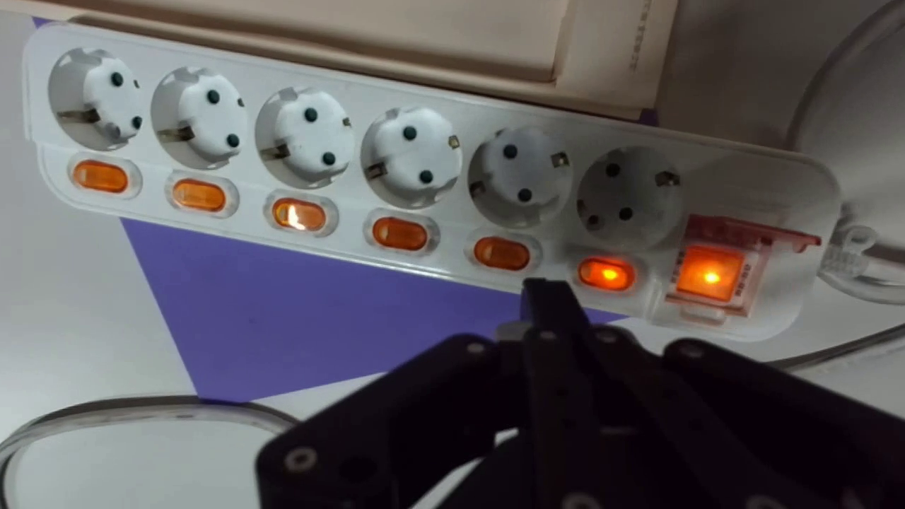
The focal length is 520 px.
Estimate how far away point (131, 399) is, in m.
0.29
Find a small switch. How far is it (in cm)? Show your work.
Pixel: (604, 274)
Edges: (577, 271), (635, 276)
Size in pixels = √((635 - 577)² + (276 - 271)²) = 58 px
True size ≈ 2.4 cm
Distance from the camera = focal length · true size / size in pixels = 520 · 2.4 / 58 = 21.5 cm
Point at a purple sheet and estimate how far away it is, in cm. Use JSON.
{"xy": [297, 310], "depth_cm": 26.9}
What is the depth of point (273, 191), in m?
0.21
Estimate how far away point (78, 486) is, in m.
0.31
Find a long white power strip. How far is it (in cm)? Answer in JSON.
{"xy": [424, 91], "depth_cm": 19.9}
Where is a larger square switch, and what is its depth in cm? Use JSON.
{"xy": [711, 274], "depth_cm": 20.9}
